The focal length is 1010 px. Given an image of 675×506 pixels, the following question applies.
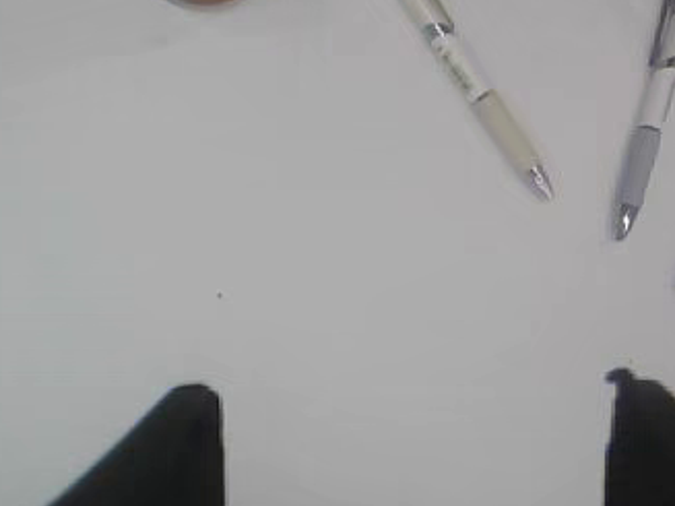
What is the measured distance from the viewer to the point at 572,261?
448 millimetres

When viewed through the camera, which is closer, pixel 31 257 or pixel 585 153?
pixel 31 257

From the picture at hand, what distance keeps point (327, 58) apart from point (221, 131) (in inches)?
2.29

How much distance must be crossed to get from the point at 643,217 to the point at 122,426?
0.794ft

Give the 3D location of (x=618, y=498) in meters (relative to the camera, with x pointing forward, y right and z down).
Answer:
(0.115, 0.031, 0.027)

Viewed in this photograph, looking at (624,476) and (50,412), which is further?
(50,412)

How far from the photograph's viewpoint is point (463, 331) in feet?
1.425

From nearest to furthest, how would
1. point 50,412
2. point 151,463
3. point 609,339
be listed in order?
point 151,463 → point 50,412 → point 609,339

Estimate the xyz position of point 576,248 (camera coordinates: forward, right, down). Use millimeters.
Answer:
(449, 107, -2)

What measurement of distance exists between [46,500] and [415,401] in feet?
0.483

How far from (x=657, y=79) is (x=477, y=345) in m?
0.156

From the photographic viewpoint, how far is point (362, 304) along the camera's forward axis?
430 millimetres

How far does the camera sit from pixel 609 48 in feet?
1.551

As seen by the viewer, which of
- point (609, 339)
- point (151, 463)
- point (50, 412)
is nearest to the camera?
point (151, 463)

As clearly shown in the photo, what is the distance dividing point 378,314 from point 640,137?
0.148 metres

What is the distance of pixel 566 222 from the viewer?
45.1cm

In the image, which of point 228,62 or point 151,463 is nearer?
point 151,463

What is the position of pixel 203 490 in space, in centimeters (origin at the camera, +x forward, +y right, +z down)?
(11.0, -1.4, 2.5)

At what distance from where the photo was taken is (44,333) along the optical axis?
0.411 metres

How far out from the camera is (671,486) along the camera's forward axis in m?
0.096

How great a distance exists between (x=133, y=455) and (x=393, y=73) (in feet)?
1.214

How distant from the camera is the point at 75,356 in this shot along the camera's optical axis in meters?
0.411

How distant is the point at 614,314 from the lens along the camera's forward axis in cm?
44.5
